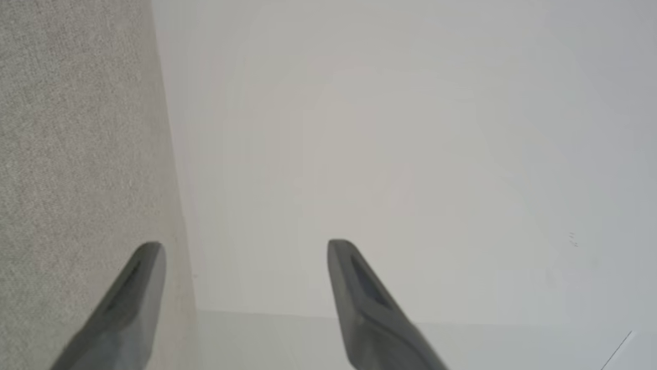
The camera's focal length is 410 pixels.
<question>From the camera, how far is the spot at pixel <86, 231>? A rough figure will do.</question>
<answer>About 19 cm.</answer>
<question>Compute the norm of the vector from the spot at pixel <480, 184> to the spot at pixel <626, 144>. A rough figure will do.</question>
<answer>About 18 cm.</answer>
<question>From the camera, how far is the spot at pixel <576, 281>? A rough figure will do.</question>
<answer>About 75 cm.</answer>
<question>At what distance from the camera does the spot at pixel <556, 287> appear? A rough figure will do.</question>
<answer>About 76 cm.</answer>
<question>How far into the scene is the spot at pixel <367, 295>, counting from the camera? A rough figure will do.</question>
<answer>About 8 cm.</answer>
